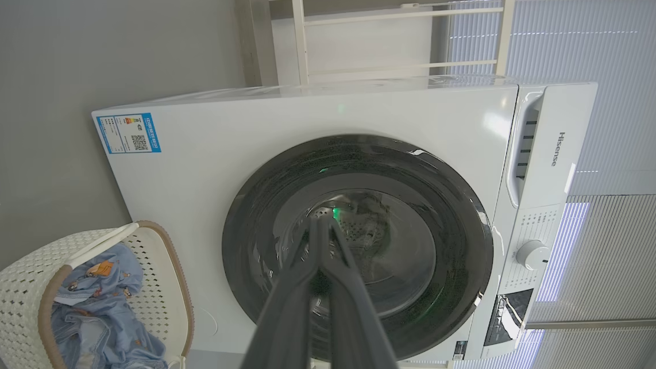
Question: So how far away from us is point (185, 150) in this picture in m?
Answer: It's roughly 0.45 m from the lens.

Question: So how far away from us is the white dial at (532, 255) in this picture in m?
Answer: It's roughly 0.47 m from the lens.

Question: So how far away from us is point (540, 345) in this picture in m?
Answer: It's roughly 1.50 m from the lens.

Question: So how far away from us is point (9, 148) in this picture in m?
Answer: It's roughly 0.34 m from the lens.

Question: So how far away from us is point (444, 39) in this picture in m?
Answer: It's roughly 0.93 m from the lens.

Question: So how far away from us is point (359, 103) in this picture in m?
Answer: It's roughly 0.39 m from the lens.

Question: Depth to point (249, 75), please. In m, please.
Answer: Its depth is about 0.79 m.

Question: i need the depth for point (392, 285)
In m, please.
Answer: Looks like 0.55 m.

